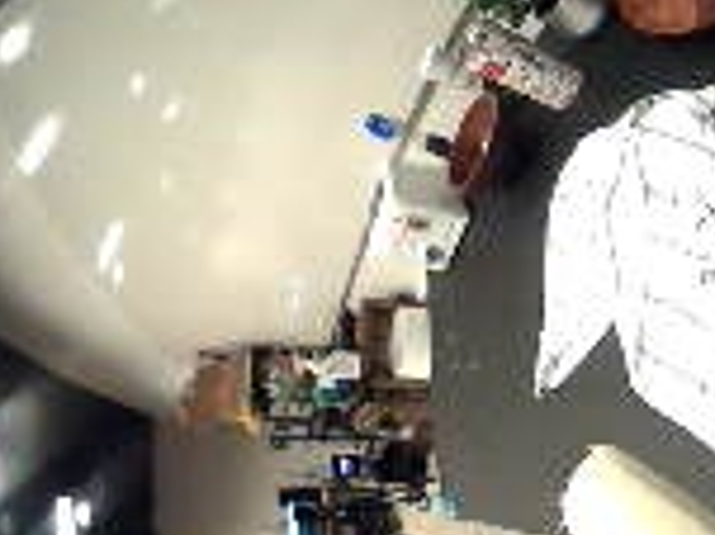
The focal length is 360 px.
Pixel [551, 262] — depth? Approx. 42 centimetres.
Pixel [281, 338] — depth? Approx. 237 centimetres.
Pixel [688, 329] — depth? Approx. 21 centimetres.
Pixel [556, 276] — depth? Approx. 41 centimetres.
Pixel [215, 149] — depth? Approx. 115 centimetres.
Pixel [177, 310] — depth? Approx. 205 centimetres.
